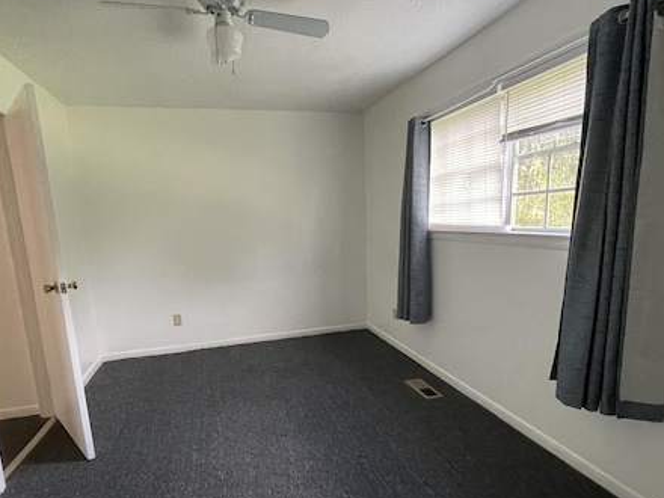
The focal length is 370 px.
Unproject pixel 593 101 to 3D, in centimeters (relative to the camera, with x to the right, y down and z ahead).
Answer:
(103, -56, 156)

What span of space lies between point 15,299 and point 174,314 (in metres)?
1.38

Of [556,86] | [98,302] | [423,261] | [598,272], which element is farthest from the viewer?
[98,302]

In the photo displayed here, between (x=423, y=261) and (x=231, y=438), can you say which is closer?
(x=231, y=438)

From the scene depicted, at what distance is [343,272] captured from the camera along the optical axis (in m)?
4.06

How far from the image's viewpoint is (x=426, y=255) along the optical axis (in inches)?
112

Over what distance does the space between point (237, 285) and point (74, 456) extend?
200cm

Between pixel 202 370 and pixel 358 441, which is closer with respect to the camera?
pixel 358 441

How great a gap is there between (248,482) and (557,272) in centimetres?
184

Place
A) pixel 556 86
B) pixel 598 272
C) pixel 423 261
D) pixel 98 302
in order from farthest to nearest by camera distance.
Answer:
pixel 98 302 > pixel 423 261 > pixel 556 86 > pixel 598 272

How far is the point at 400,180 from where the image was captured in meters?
3.35

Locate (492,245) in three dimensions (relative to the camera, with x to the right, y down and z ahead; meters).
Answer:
(0.96, -0.01, 2.28)

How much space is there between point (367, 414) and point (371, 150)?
8.38 feet

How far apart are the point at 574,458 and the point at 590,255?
103 centimetres

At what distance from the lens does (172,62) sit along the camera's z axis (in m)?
2.54

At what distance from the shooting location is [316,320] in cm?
401

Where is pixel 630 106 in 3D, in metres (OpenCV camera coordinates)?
(1.07, -0.50, 1.43)

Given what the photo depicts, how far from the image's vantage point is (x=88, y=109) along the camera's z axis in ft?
10.9

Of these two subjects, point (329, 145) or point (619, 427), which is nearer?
point (619, 427)

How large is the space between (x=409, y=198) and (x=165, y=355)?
8.72 ft

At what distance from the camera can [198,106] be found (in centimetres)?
350

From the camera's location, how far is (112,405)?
251cm

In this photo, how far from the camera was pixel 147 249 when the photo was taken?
11.4ft
